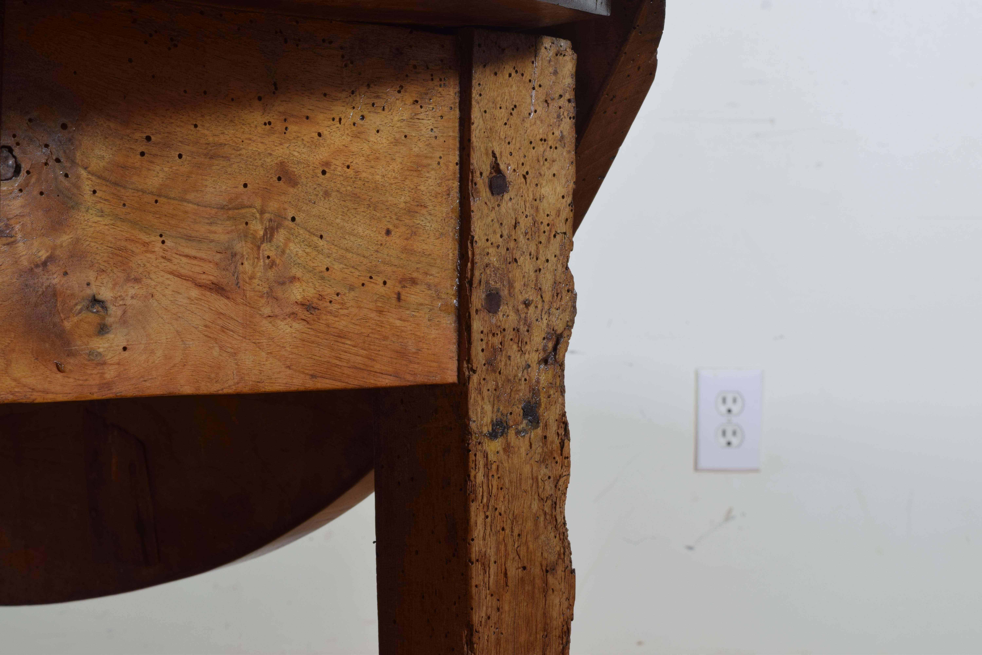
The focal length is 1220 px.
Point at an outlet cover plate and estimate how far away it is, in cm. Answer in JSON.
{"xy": [728, 422], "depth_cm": 135.6}
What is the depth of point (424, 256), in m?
0.76
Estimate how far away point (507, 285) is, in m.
0.78
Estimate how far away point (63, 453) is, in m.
1.03
